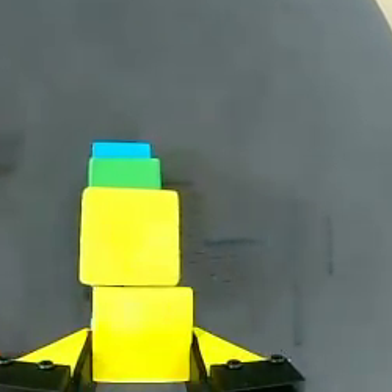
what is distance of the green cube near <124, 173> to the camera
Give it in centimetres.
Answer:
approx. 12.9 centimetres
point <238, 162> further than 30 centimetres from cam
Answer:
no
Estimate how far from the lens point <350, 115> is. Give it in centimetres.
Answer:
approx. 25.5 centimetres
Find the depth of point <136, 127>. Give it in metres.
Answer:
approx. 0.201 metres
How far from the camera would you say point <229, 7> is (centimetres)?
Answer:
approx. 25.5 centimetres
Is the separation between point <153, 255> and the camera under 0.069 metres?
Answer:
no
